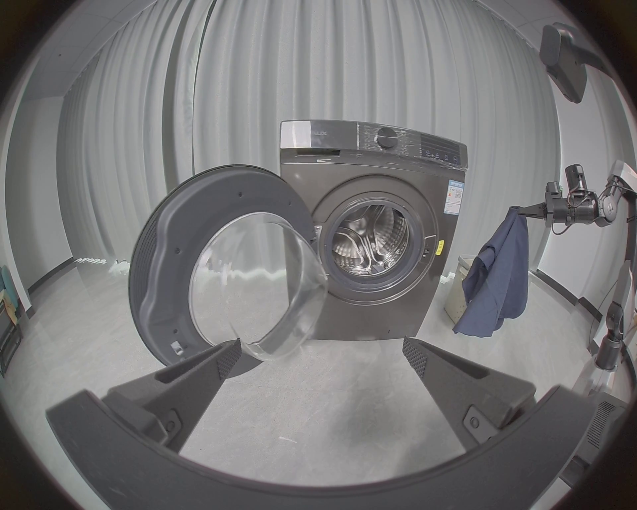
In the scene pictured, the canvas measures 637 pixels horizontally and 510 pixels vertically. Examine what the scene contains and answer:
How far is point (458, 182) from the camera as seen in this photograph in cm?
44.0

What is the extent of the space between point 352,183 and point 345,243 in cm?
41.7

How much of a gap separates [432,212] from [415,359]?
55.7cm

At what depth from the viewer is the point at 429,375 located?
0.217 ft

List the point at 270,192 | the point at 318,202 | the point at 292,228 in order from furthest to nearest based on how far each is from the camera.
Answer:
the point at 318,202 → the point at 292,228 → the point at 270,192

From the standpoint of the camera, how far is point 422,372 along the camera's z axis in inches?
2.85

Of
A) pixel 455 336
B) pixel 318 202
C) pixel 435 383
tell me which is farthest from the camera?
pixel 455 336

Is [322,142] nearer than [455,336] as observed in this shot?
Yes

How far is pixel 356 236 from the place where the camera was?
84.6 centimetres

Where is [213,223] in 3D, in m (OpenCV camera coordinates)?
(-0.156, -0.045, 0.230)

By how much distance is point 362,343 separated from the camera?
2.423 feet

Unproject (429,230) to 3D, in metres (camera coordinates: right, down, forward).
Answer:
(0.378, -0.080, 0.522)

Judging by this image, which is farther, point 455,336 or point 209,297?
point 455,336

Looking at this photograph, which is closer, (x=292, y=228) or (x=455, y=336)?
(x=292, y=228)

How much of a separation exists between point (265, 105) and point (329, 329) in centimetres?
125.7

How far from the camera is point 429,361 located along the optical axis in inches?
2.72

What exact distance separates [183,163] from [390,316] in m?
1.50

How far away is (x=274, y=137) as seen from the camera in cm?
89.2

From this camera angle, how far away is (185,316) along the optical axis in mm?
212

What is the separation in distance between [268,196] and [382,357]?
0.76m

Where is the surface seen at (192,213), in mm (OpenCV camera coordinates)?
(-170, -55, 200)

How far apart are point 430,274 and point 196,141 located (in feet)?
4.84

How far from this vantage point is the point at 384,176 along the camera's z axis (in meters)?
0.46
